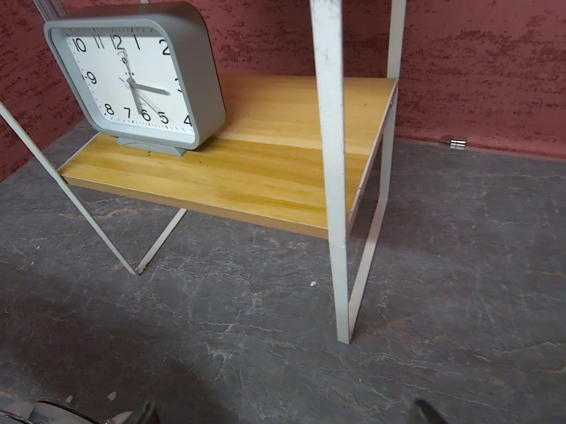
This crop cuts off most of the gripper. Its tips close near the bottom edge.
To line the gripper up with the clock, it should move 4.7 in to the left and 3.6 in up.
Ignoring sideways offset, the clock is ahead of the fingertips along the approach axis by 9.3 in.
